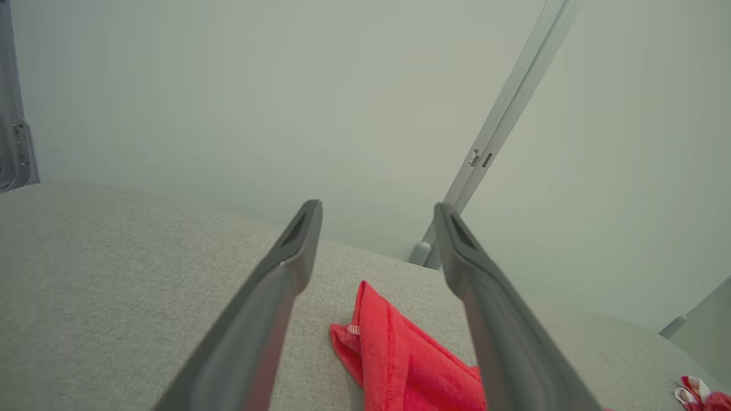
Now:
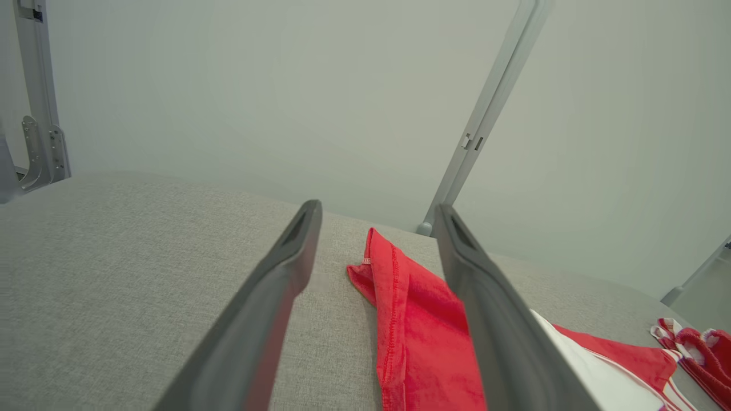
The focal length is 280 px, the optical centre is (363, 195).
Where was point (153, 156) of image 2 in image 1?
[127, 157]
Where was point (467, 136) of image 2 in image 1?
[475, 151]
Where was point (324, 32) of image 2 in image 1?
[321, 29]
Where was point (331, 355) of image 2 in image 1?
out of view
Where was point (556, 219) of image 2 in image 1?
[564, 243]
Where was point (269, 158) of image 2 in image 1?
[256, 166]
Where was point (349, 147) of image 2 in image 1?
[345, 158]
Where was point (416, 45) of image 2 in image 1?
[424, 48]
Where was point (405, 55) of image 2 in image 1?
[411, 59]
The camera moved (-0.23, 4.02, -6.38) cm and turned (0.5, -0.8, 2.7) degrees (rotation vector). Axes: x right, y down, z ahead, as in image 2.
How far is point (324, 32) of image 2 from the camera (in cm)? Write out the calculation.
Same point in image 1: (321, 29)
Lens distortion: small
With the camera's turn undone = (321, 29) rotated by (-0.5, 0.8, -2.7) degrees = (318, 35)
Shift in x = 318 − 324 = -6 px, too small to triangulate
Depth ≈ 55.5 cm
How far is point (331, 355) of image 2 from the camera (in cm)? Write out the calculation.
Same point in image 1: out of view, so can't triangulate
Depth ≈ 21.8 cm
